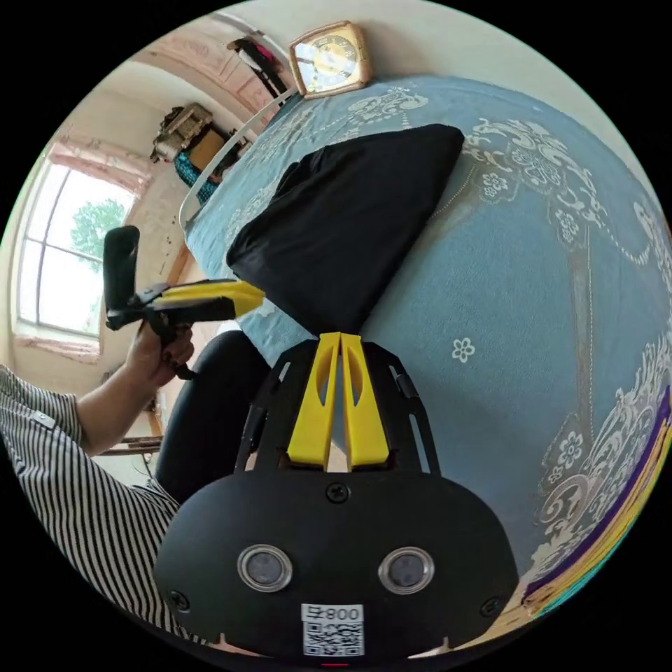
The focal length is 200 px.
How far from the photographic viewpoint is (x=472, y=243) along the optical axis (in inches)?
8.73

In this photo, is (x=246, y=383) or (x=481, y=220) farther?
(x=246, y=383)

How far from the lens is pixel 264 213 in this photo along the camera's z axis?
37.5 cm

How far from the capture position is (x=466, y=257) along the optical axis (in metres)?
0.225

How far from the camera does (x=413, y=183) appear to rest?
252 millimetres

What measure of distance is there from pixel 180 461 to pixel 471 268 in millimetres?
598

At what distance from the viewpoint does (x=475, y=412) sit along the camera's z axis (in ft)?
0.645

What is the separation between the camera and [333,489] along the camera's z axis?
4.7 cm

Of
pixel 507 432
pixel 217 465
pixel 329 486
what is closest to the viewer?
pixel 329 486

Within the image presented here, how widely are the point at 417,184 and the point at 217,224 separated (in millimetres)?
750

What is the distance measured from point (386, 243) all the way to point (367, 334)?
144mm

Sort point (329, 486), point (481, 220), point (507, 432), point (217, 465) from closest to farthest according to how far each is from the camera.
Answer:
point (329, 486) → point (507, 432) → point (481, 220) → point (217, 465)

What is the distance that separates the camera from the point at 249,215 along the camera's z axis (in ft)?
1.640

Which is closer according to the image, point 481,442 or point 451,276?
point 481,442

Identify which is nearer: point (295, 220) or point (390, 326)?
point (390, 326)

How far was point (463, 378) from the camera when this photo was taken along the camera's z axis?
0.211 metres

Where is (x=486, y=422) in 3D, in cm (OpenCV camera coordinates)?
(17.8, 9.6, 18.8)

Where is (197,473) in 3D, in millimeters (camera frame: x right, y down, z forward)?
(-277, 253, 273)

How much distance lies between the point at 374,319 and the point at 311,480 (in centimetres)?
25.0

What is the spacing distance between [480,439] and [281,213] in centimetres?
53.3

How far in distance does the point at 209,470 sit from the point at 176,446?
3.39 inches

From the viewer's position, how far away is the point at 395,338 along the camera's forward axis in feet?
0.854

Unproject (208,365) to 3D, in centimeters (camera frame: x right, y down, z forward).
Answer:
(-27.5, 4.7, 36.2)
